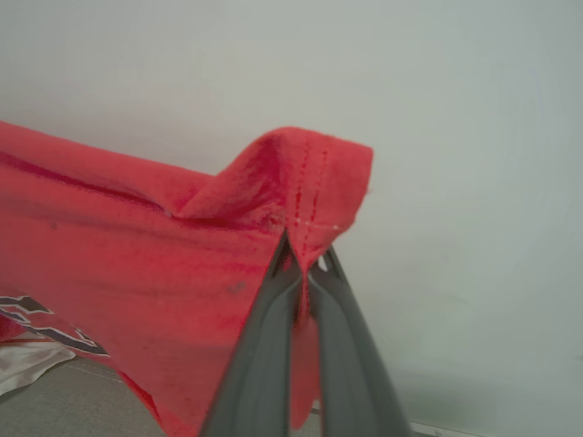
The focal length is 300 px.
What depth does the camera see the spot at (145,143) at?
268 mm
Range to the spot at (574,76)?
190 mm
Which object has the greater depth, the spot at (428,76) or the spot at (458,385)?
the spot at (458,385)
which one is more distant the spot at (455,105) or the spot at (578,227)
the spot at (578,227)
